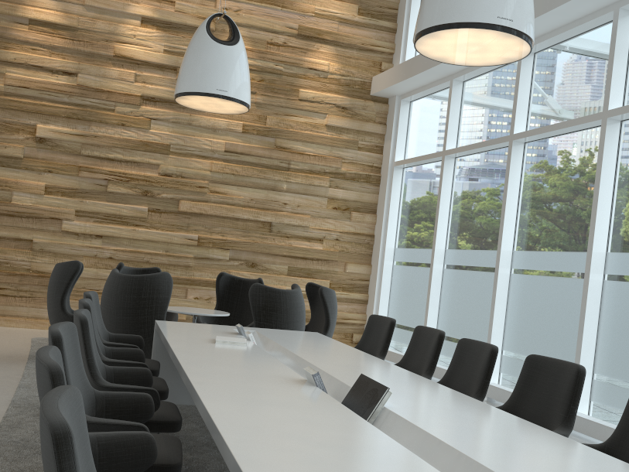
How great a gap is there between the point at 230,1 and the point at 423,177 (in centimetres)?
410

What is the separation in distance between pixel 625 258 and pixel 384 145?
5607 millimetres

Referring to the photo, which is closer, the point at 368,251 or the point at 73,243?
the point at 73,243

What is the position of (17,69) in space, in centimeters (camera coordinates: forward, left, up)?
(1022, 434, 243)

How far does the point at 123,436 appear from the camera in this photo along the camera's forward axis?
8.65 feet

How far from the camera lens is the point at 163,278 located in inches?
259

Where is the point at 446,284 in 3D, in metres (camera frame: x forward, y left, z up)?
(9.71, -1.88, -0.69)

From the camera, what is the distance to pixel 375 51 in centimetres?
1161

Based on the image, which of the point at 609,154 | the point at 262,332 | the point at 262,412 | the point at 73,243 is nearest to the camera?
the point at 262,412

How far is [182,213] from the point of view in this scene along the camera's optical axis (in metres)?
10.8

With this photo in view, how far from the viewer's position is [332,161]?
1135cm

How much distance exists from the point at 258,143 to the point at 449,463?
357 inches

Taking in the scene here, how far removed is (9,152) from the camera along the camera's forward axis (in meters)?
10.1

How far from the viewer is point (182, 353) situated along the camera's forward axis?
164 inches

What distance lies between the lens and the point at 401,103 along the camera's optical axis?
11372mm

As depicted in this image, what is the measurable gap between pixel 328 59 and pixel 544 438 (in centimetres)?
938

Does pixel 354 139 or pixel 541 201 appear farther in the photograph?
pixel 354 139

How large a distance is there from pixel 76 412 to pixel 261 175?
9.41m

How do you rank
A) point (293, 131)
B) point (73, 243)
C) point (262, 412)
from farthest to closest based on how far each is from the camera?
point (293, 131) > point (73, 243) > point (262, 412)

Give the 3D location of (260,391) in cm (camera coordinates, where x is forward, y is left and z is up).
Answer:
(319, 25, -73)

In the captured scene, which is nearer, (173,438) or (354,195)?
(173,438)

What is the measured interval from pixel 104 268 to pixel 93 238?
1.56 feet

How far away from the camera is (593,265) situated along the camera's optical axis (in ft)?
22.4
